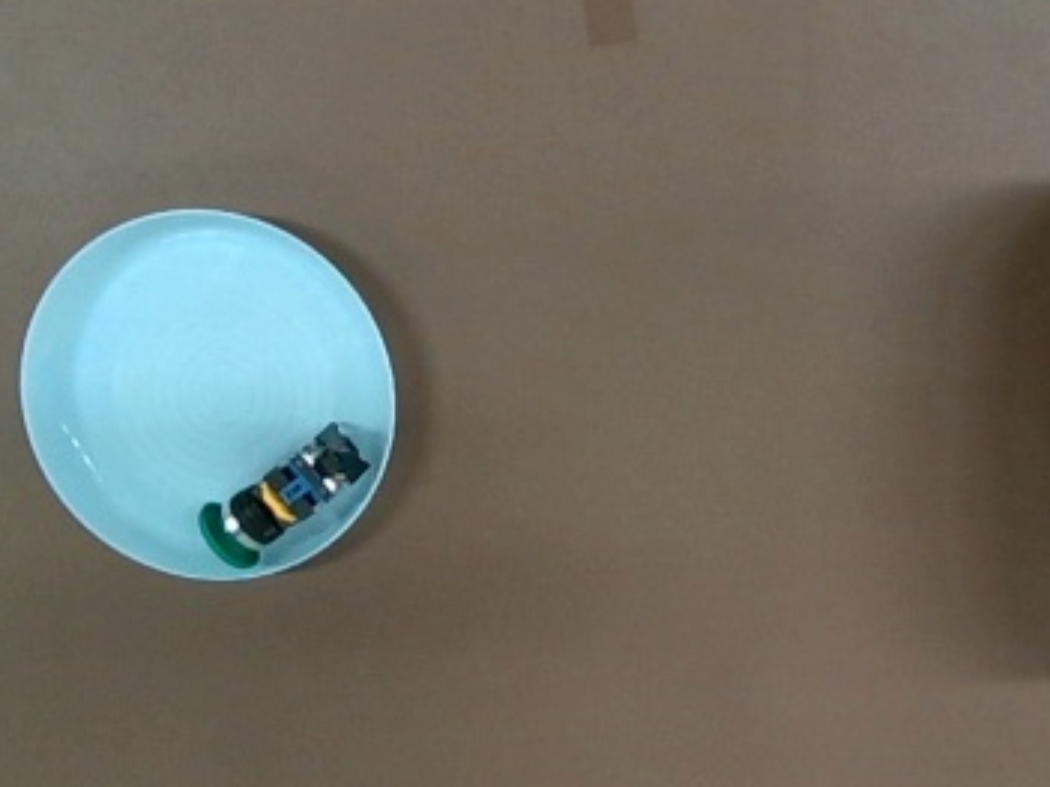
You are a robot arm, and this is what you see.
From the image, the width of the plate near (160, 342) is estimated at 18.7 centimetres.
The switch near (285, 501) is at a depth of 55.4 centimetres.
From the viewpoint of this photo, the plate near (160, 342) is 57.8 centimetres away.
